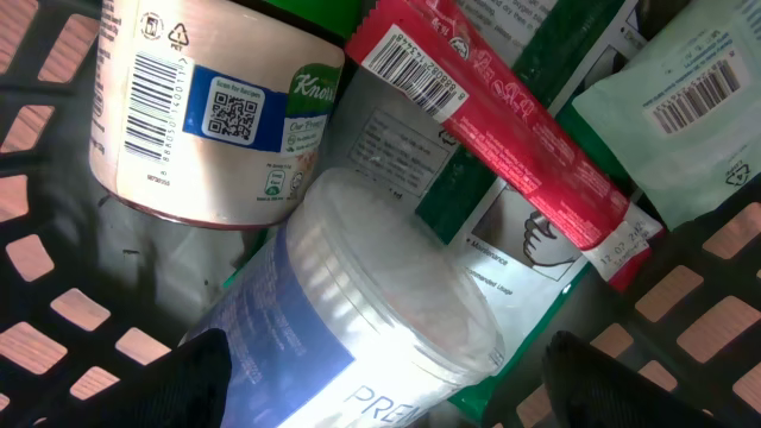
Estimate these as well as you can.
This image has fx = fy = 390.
Lining up the fingers on the red-orange pack at pixel 419,45 means moving them 0.01 m right and 0.07 m up.
Straight-line range from the fingertips to the pale green wipes packet at pixel 672,112: 0.13 m.
Along the gripper's pointing direction, the red-orange pack at pixel 419,45 lies ahead of the fingertips by 0.06 m.
